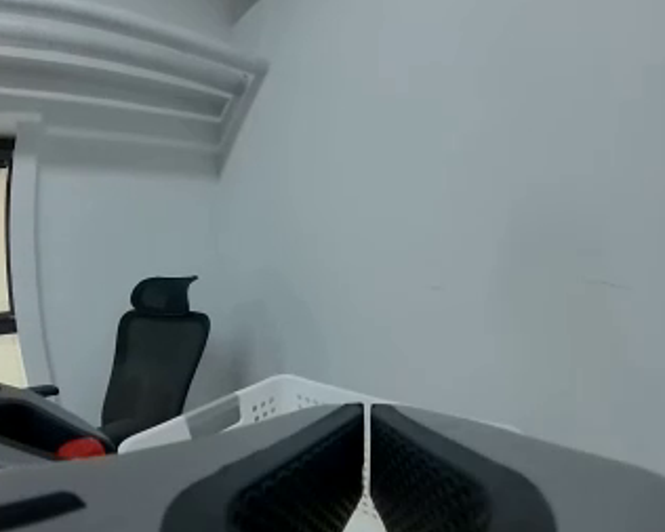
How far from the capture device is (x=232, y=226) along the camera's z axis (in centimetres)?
160.4

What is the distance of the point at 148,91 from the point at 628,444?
7.393 ft

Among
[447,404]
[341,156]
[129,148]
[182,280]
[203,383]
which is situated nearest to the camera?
[447,404]

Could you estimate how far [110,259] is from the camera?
136.2 cm

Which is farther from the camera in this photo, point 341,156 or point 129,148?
point 129,148

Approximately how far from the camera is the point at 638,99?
17.42 inches

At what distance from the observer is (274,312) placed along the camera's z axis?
4.613 ft

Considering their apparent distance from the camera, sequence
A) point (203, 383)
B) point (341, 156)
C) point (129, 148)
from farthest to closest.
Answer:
1. point (203, 383)
2. point (129, 148)
3. point (341, 156)

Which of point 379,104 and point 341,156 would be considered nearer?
point 379,104

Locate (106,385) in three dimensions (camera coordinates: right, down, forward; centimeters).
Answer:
(-107.1, 57.3, 133.6)

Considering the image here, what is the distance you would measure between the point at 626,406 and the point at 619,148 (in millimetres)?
592

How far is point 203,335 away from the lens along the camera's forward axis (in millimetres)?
1129

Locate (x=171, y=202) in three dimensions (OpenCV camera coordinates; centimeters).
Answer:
(-82.4, -30.8, 153.9)

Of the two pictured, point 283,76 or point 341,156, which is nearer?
point 341,156

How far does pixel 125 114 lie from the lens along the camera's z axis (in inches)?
52.89

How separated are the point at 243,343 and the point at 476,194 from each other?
134.7 cm

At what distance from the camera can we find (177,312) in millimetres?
1192

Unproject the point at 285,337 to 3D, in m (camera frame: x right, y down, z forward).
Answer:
(-0.205, 0.308, 1.368)

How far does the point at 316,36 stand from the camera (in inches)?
43.11

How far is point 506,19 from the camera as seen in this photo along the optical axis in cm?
61.2

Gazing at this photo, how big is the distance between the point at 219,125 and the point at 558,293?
70.00 inches

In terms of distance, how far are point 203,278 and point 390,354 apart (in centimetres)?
112.3

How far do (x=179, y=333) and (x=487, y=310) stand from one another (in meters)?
1.06
